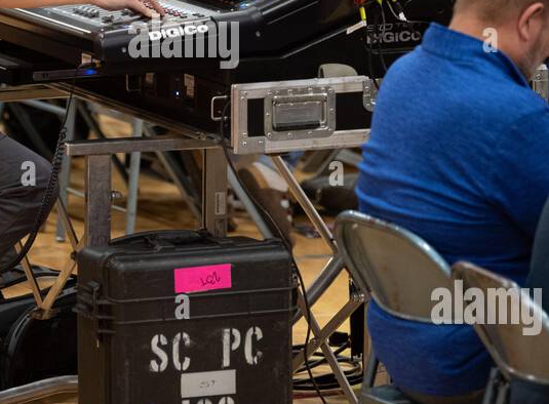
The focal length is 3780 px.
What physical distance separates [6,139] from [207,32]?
2.20 feet

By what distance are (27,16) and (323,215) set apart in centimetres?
356

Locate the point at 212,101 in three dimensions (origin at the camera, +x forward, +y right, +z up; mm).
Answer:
(7822, -127, 209)

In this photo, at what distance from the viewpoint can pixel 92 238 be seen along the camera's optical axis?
8308mm

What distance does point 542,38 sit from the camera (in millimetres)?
6687

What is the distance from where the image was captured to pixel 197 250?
7.37 m

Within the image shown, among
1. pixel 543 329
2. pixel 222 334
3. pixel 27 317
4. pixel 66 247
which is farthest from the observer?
pixel 66 247

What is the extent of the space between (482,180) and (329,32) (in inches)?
56.9

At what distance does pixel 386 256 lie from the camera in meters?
6.49

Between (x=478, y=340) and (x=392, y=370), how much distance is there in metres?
0.30

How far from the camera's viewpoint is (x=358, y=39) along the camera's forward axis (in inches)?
317

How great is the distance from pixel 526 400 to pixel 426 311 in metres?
0.30

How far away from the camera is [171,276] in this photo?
7.27 metres

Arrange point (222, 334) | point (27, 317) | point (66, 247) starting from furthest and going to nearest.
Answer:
point (66, 247) > point (27, 317) > point (222, 334)

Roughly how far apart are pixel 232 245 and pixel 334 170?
9.03ft

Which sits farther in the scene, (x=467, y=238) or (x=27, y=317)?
(x=27, y=317)

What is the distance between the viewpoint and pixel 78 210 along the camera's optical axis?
1201 cm

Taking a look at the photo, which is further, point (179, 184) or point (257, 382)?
point (179, 184)

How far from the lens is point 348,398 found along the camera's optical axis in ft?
27.8

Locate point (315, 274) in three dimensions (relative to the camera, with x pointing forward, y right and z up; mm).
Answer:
(10603, 115, -203)

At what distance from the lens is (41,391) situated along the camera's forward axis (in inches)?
347

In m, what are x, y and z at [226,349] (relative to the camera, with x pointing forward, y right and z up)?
(7.40, -0.09, -0.29)

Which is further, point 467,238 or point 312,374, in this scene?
point 312,374
